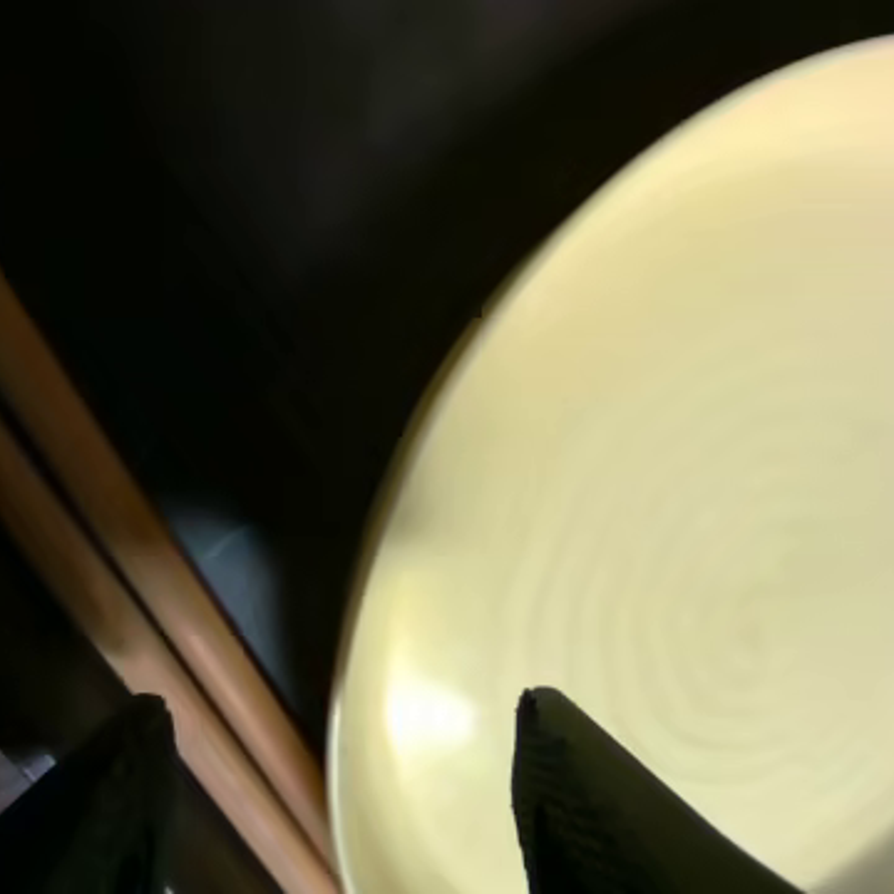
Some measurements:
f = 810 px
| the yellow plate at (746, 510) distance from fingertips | 9.3 cm |
